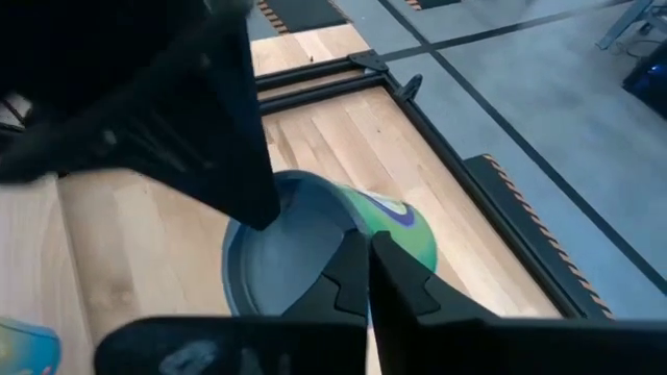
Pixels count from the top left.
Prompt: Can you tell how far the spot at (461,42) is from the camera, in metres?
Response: 2.31 metres

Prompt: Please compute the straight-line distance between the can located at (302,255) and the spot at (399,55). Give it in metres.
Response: 2.20 metres

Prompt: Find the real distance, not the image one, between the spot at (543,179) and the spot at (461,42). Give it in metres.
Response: 1.13 metres

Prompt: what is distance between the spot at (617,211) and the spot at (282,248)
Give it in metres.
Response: 2.14 metres

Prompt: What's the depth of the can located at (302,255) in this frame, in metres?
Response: 0.13 metres

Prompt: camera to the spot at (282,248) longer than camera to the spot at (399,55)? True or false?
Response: False

